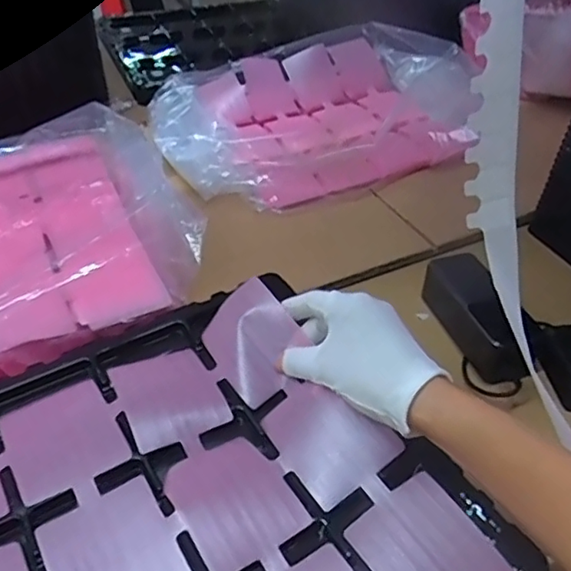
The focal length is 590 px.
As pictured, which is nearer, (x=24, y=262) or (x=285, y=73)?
(x=24, y=262)

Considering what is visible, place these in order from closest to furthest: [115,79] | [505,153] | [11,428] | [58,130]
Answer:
[505,153] < [11,428] < [58,130] < [115,79]

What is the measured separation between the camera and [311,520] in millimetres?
385

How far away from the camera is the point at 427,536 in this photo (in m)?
0.37

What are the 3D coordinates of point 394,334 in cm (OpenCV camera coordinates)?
(7.5, 3.3, 40.3)

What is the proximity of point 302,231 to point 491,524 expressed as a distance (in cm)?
46.5

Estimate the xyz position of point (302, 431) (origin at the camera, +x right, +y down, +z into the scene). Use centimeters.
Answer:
(1.3, 10.6, 42.5)

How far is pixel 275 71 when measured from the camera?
2.971 feet

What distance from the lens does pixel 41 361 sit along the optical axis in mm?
480

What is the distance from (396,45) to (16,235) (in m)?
0.67

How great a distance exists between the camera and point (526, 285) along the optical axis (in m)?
0.69

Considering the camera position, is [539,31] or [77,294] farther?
[539,31]

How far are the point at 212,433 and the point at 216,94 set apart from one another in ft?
1.86

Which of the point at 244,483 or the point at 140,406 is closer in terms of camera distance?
the point at 244,483

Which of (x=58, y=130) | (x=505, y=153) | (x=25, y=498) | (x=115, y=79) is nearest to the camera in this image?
(x=505, y=153)

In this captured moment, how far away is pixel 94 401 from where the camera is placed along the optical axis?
447mm

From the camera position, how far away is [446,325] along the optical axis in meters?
0.60

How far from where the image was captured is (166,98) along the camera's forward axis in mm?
848

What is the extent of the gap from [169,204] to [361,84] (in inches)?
20.11

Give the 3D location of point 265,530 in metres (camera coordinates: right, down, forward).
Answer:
(-0.013, 0.157, 0.375)

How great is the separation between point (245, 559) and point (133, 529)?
0.07 meters

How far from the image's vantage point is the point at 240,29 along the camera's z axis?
3.785ft

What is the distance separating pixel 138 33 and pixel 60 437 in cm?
90.0
